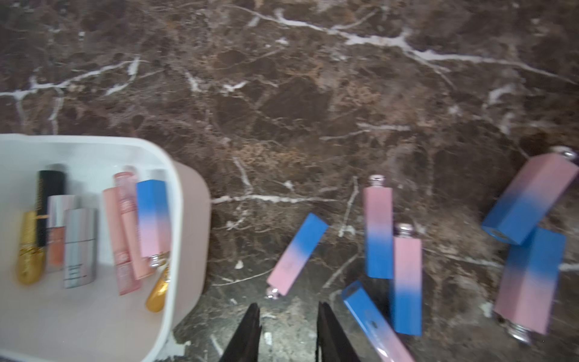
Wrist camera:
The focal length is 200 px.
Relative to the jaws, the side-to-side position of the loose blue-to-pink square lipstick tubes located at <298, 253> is 8 millimeters to the right.
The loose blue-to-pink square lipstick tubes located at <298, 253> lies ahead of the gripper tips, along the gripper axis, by 69 millimeters.
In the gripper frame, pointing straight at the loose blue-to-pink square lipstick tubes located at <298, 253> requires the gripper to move down.
